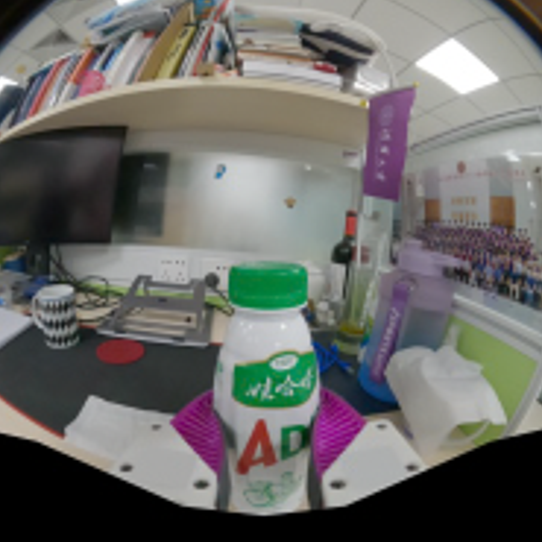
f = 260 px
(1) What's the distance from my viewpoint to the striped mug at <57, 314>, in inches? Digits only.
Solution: 11.9
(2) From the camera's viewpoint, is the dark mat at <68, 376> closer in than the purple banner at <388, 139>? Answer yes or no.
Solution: Yes
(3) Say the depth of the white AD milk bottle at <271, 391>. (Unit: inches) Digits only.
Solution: 3.7
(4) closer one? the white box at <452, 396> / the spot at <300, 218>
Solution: white box at <452, 396>
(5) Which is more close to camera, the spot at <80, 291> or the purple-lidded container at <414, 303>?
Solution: purple-lidded container at <414, 303>
